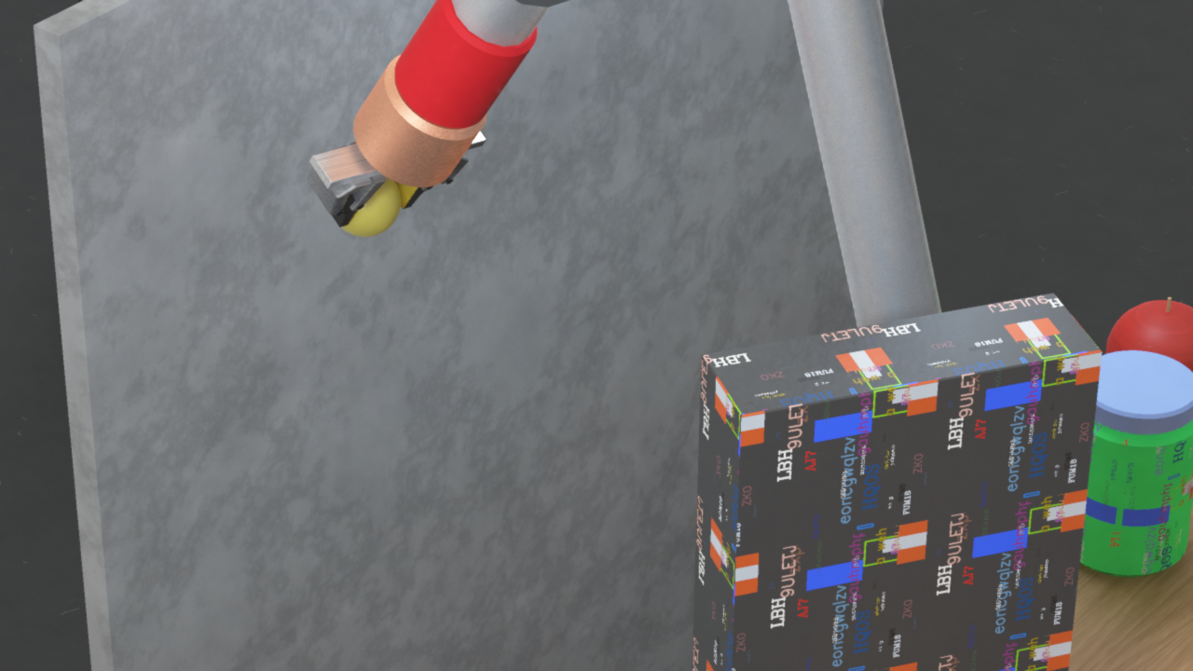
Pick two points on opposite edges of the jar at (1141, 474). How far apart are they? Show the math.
Physical size ≈ 13.7 cm
Endpoints: (1131, 576), (1155, 353)
Size in the image = √((1155 - 1131)² + (576 - 353)²) = 224 px
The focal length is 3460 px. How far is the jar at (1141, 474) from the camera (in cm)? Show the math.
Depth = focal length · physical size / size in the image = 3460 · 13.7 / 224 = 211.6 cm
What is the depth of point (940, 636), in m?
1.843
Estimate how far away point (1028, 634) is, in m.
1.862
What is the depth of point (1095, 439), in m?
2.075
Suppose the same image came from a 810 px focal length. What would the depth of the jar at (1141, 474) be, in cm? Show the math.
Depth = focal length · physical size / size in the image = 810 · 13.7 / 224 = 49.5 cm
